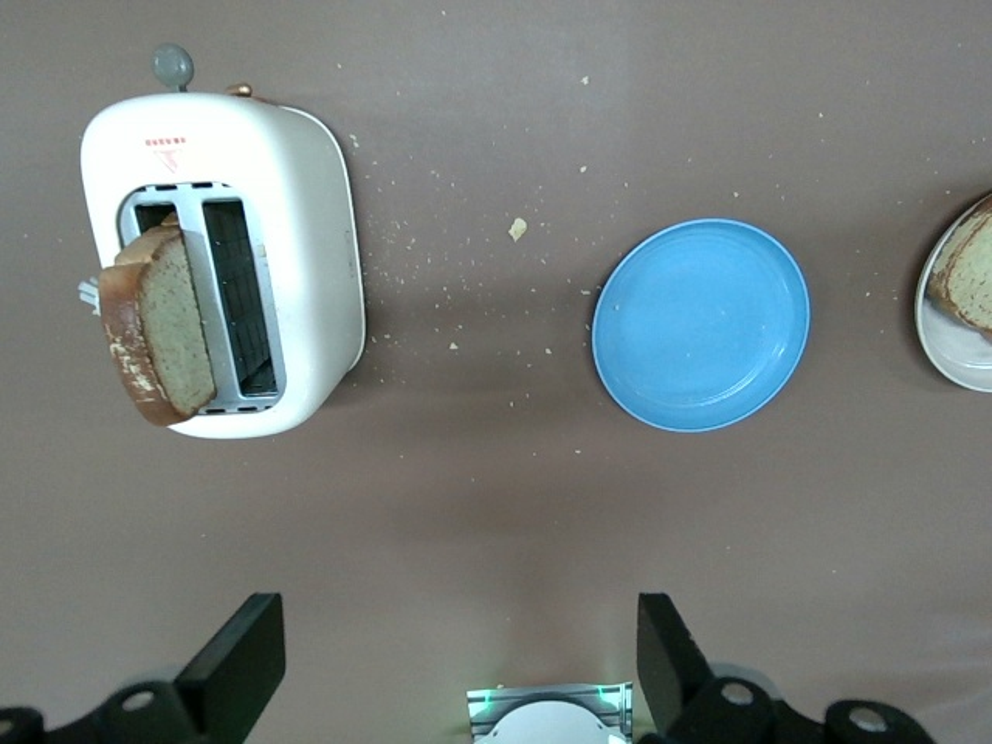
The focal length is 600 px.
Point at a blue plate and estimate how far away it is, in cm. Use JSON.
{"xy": [701, 324], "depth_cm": 55.9}
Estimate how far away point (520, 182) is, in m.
0.518
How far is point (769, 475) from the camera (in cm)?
61.9
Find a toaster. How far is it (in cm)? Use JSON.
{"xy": [250, 171], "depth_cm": 36.0}
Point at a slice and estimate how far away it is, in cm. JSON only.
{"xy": [149, 310], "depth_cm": 32.8}
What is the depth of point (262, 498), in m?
0.613
